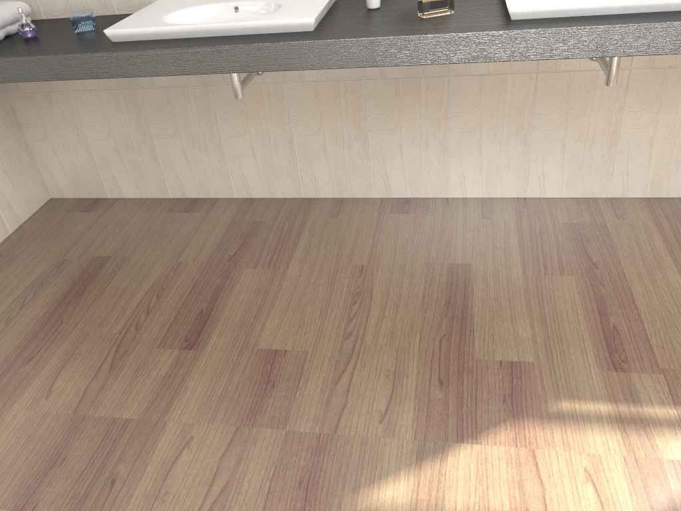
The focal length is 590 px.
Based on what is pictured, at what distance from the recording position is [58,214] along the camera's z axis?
8.54ft

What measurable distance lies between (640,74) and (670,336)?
0.92 m

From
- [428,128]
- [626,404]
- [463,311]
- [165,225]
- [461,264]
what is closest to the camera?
[626,404]

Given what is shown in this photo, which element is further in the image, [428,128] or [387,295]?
[428,128]

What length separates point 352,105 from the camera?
7.35ft

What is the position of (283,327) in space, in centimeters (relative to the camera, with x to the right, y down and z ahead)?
(-18, 23, 184)

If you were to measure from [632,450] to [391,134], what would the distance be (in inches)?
54.4

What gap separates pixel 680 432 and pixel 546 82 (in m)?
1.23

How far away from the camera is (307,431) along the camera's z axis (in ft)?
4.94

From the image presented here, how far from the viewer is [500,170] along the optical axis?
2.29 m

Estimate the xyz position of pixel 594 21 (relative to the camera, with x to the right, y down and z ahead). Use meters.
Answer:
(0.66, -0.60, 1.53)

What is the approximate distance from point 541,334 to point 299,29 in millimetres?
1131

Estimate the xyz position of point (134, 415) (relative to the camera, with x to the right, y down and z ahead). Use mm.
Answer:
(-562, 435, 1604)

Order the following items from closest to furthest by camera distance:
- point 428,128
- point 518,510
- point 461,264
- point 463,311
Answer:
point 518,510, point 463,311, point 461,264, point 428,128

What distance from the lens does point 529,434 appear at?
1.44m

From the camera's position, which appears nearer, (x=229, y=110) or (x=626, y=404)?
(x=626, y=404)

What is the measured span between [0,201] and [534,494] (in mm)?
2285

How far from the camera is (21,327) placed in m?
1.97

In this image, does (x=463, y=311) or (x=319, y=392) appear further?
(x=463, y=311)

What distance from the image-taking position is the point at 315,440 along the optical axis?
148cm

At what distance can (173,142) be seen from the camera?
8.07 feet

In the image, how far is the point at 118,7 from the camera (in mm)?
2170

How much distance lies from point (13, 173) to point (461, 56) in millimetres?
1959
